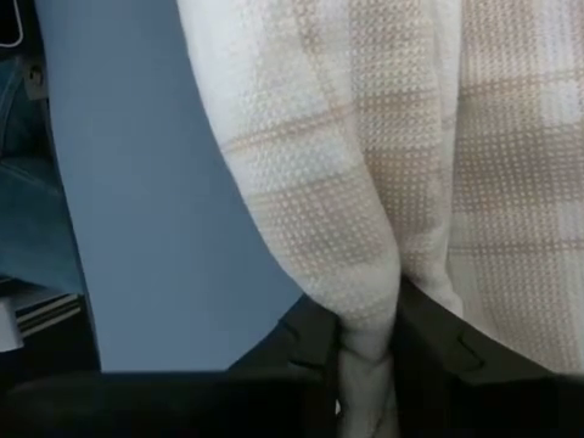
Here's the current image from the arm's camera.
the towel at <365, 309> depth (from camera) (centimeters): 8
the spot at pixel <225, 198> distance from the towel at <365, 309> (centimeters): 7
the spot at pixel <450, 183> camera distance (centimeters): 9
dist the spot at pixel <450, 183> to the spot at pixel <347, 145> (centimeters): 3
camera depth of the spot at pixel <347, 145> (centimeters): 8
the spot at pixel <414, 222> depth (from camera) (centimeters): 9
farther from lens, the spot at pixel <225, 198> or the spot at pixel <578, 286>: spot at pixel <225, 198>
Euclidean distance the spot at pixel <578, 286> to the spot at pixel <392, 71> (centimeters): 6
